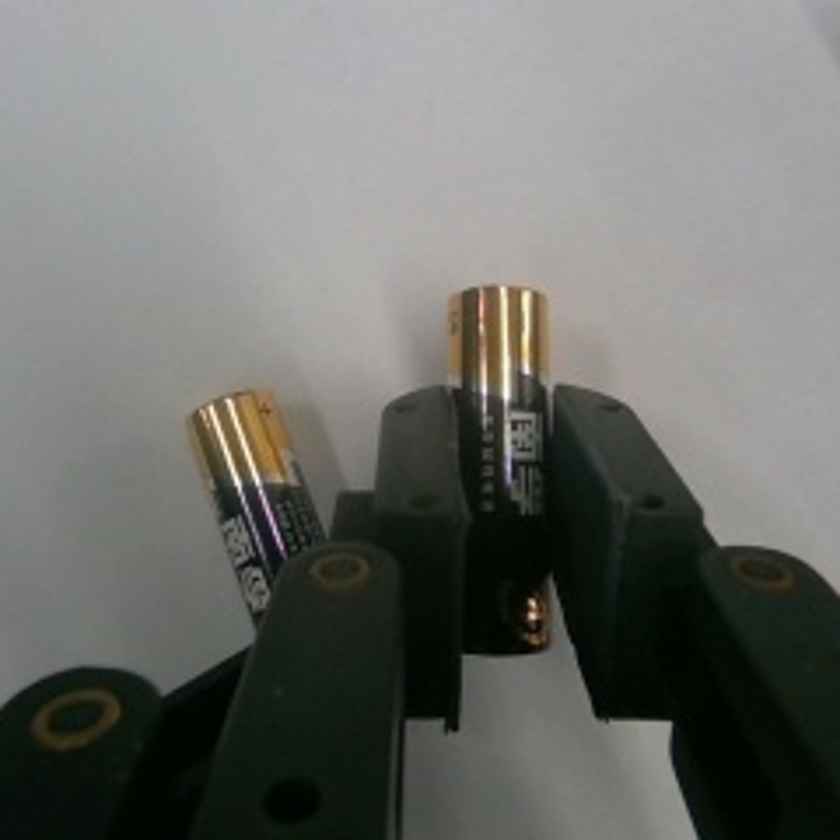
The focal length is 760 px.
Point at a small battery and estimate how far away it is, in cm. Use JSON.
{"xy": [236, 428], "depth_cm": 11.3}
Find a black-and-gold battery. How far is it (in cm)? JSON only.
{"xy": [498, 313], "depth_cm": 9.4}
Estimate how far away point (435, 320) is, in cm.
12.7
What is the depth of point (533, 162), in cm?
13.2
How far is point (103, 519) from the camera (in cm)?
12.2
